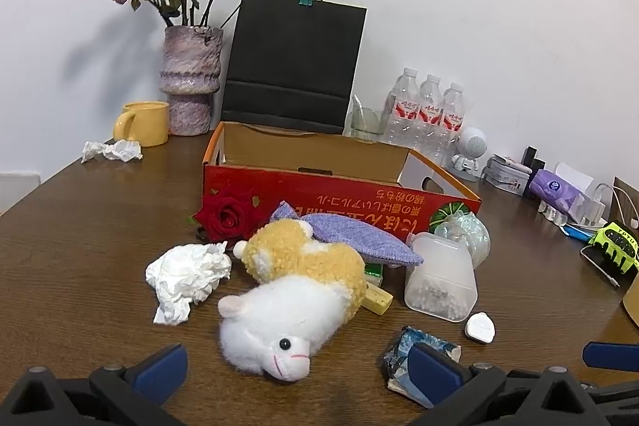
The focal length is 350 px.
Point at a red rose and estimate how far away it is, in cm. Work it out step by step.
Pixel: (229, 215)
Edge pixels: (205, 230), (253, 200)
Apparent size = sqrt((253 - 205)**2 + (230 - 200)**2) = 57 px
True size ~ 5.3 cm
Distance from the camera = focal length * true size / apparent size = 350 * 5.3 / 57 = 32.5 cm
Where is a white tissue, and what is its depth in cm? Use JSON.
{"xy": [185, 275], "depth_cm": 24.7}
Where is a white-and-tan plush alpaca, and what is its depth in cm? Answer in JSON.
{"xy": [311, 290], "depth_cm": 21.9}
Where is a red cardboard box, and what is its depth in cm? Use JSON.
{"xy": [375, 183], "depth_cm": 35.5}
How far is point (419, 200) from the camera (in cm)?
37.4
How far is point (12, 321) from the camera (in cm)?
20.0
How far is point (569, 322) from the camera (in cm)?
32.2
